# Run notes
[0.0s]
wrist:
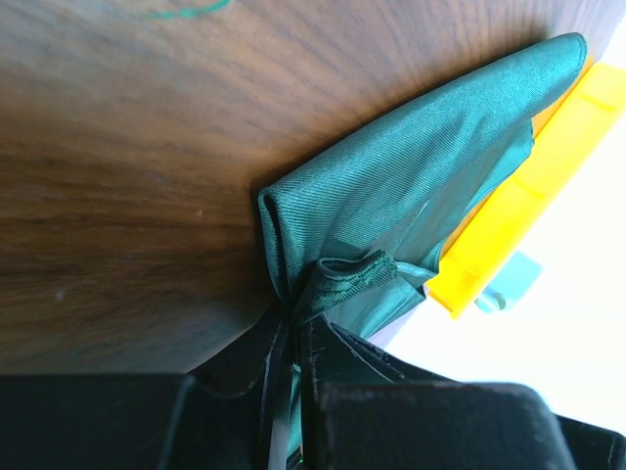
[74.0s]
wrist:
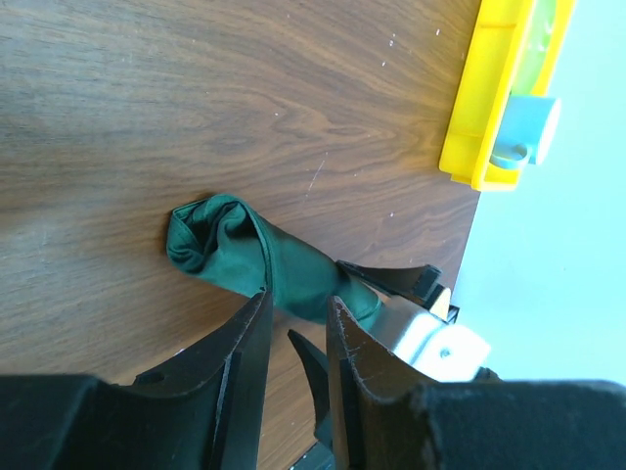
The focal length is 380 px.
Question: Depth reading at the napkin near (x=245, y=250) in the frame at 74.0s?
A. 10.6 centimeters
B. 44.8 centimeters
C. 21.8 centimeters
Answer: C. 21.8 centimeters

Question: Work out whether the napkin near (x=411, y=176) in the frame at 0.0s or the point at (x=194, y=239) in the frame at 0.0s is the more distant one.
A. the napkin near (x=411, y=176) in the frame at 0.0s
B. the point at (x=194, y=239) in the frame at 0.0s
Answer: A. the napkin near (x=411, y=176) in the frame at 0.0s

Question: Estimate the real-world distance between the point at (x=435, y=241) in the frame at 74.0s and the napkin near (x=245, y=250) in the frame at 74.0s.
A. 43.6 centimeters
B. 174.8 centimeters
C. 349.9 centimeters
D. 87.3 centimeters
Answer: A. 43.6 centimeters

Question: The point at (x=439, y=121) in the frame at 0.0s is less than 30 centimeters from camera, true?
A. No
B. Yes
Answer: B. Yes

